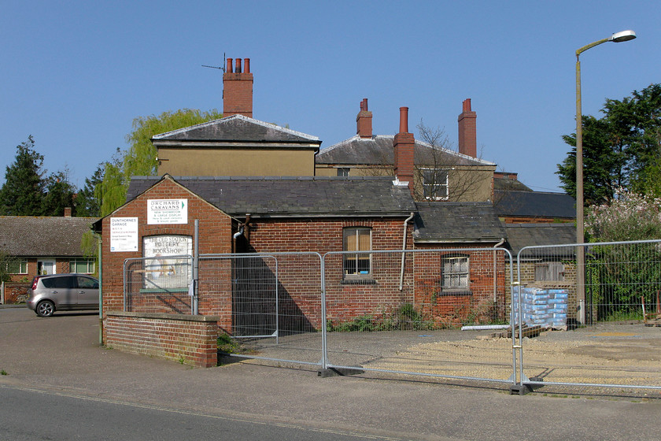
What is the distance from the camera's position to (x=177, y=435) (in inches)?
273

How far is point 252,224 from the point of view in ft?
58.6

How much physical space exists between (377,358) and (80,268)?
1624 inches

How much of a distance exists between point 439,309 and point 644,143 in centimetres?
3165

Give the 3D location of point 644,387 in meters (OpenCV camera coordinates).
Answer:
(3.96, 2.11, 7.93)

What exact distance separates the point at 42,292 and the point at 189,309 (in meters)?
12.9

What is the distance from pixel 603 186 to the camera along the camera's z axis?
36781mm

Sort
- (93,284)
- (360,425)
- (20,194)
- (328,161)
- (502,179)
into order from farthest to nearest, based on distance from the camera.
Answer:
(20,194) > (502,179) > (328,161) > (93,284) > (360,425)

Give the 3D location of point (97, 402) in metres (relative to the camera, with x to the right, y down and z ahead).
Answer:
(-3.22, 2.53, 8.71)

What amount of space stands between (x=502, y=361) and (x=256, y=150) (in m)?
19.9

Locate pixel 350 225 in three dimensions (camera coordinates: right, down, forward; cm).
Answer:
(58, 15, 1825)

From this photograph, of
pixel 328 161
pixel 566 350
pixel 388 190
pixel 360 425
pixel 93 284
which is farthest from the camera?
pixel 328 161

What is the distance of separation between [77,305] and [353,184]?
12.9 metres

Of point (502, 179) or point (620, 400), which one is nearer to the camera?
point (620, 400)

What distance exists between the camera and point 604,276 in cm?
845

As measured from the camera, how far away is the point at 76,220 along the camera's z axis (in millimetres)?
52344

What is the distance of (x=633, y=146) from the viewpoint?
36.5 m

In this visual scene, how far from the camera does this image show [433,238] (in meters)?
18.5

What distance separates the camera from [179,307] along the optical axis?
1446 centimetres

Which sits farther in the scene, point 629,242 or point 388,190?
point 388,190

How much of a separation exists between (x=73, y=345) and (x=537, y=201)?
43589 millimetres

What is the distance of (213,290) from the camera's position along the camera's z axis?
43.9 ft

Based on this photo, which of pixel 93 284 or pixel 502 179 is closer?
pixel 93 284
